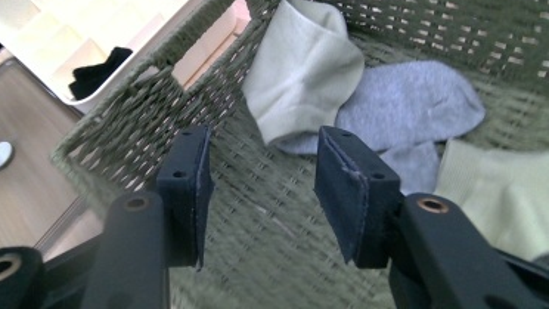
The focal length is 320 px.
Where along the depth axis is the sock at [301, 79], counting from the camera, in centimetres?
23.0 cm.
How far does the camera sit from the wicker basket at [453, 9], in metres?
0.230 m.
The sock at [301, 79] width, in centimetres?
8.0 cm.
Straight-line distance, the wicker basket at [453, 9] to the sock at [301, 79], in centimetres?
12.2 cm.
